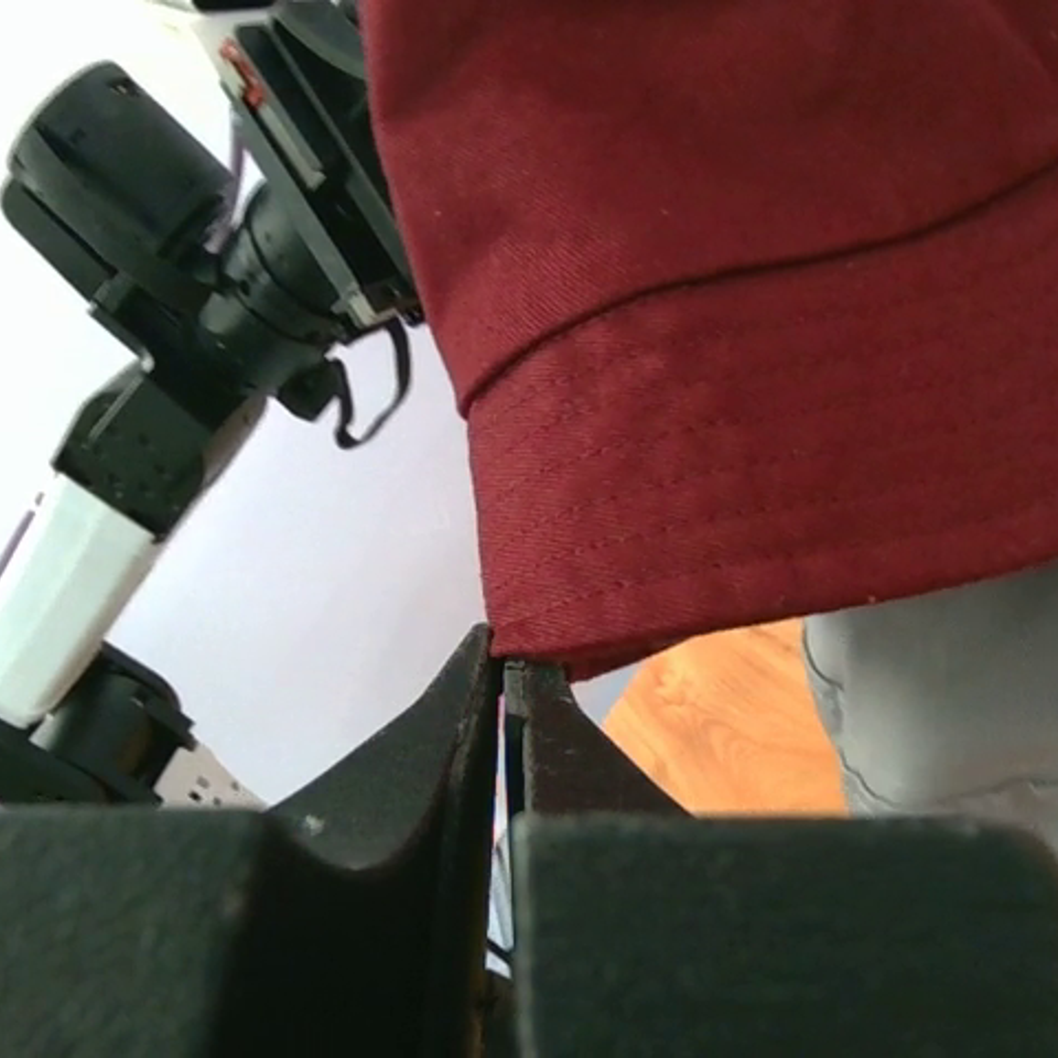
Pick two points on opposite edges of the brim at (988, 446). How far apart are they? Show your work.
Physical span ≈ 4.7 cm
Edges: (897, 242), (1040, 560)
Apparent span = √((1040 - 897)² + (560 - 242)²) = 349 px
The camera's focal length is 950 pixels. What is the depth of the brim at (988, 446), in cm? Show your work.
Depth = focal length · physical span / apparent span = 950 · 4.7 / 349 = 12.8 cm
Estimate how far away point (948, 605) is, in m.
0.180
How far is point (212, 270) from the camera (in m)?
0.348
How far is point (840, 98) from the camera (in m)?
0.134
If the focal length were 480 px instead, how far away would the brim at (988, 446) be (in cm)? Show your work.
Depth = focal length · physical span / apparent span = 480 · 4.7 / 349 = 6.5 cm
